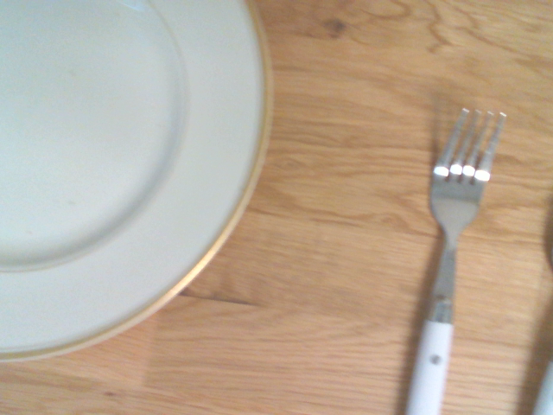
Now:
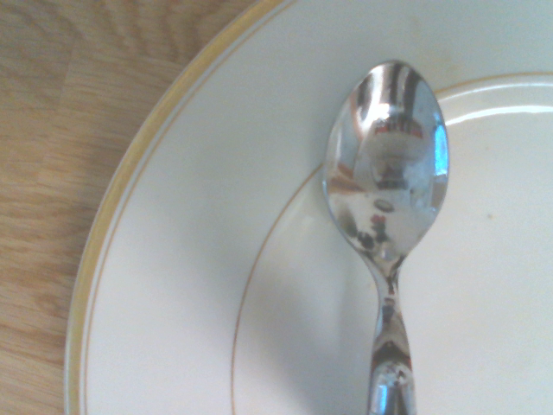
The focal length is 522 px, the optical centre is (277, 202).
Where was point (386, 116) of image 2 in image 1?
out of view
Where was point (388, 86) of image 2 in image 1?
out of view
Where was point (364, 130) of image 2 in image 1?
out of view
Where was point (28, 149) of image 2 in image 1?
out of view
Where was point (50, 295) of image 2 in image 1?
out of view
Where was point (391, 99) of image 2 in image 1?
out of view
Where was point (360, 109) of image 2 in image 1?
out of view
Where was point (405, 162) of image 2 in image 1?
out of view
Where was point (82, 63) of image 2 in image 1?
out of view
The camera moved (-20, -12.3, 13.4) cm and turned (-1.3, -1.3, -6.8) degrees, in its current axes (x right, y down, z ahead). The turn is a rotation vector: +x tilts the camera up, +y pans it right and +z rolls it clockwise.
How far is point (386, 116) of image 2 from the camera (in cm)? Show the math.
In image 1: out of view, so can't triangulate
Estimated depth: about 13.7 cm
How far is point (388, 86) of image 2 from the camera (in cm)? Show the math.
In image 1: out of view, so can't triangulate
Estimated depth: about 13.7 cm
